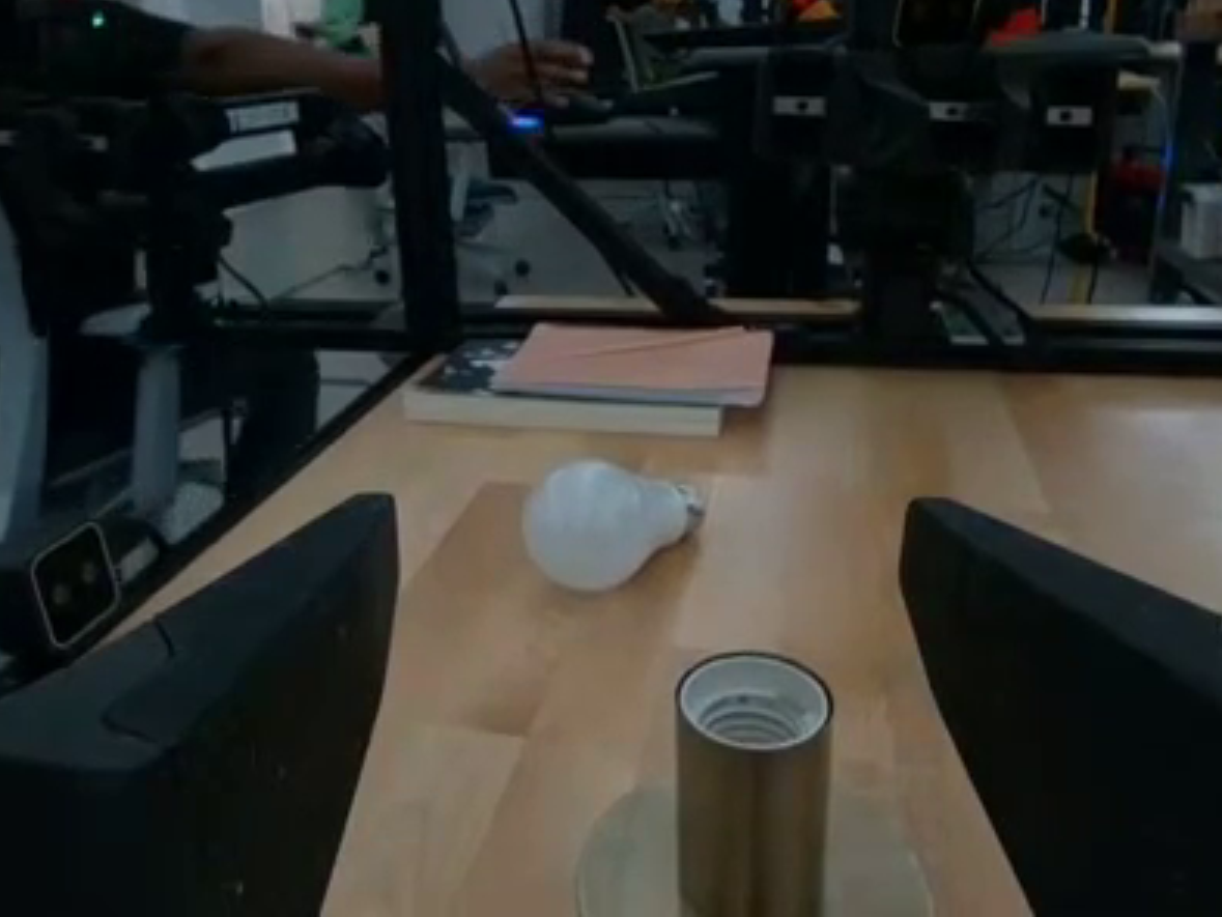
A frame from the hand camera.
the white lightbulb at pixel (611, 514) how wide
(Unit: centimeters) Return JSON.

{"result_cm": 6.4}

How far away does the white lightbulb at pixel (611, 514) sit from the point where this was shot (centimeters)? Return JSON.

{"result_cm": 45.2}

